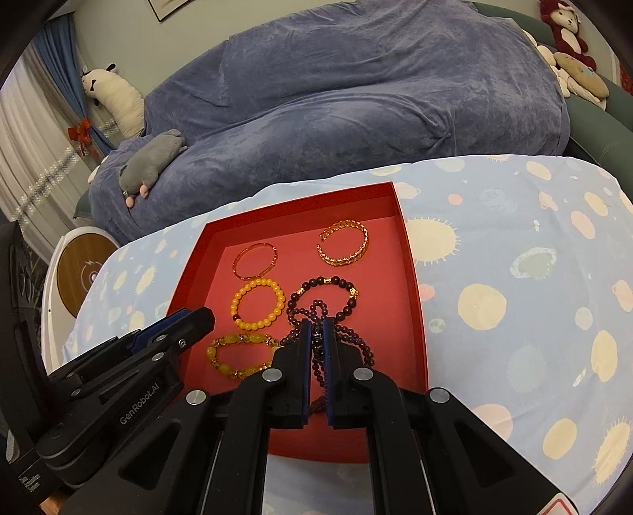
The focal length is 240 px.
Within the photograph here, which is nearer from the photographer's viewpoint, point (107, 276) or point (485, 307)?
point (485, 307)

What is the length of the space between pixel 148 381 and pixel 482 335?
220mm

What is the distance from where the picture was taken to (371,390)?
0.218 ft

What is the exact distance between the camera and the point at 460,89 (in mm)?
570

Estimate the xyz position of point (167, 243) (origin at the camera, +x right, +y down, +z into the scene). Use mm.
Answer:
(-297, -47, 419)

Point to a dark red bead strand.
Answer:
[316,312]

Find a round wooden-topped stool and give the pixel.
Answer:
[82, 265]

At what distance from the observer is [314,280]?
0.245 meters

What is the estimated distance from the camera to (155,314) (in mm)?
304

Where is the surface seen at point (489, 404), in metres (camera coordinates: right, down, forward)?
(0.128, 0.102, 0.128)

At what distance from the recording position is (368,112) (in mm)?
639

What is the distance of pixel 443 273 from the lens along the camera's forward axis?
8.23 inches

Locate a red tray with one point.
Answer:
(389, 284)

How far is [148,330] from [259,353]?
0.110m

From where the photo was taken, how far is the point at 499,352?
0.148 metres

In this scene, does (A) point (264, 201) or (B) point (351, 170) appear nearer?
(A) point (264, 201)

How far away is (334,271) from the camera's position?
250mm

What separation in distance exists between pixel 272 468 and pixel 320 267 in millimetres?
201

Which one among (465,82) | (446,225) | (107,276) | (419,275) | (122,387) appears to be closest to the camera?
(122,387)

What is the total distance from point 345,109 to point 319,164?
0.213 m
